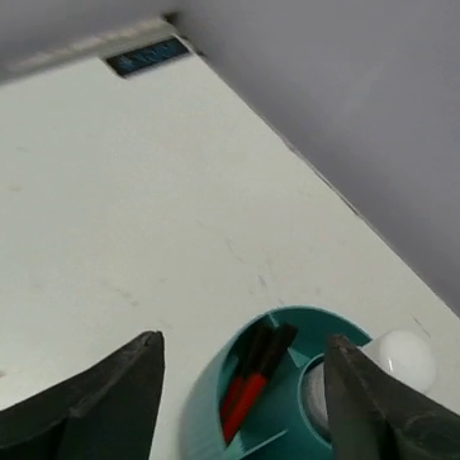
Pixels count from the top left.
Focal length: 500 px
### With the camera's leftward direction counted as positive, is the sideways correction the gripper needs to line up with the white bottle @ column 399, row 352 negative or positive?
negative

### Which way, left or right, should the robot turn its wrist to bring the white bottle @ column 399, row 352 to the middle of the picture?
right

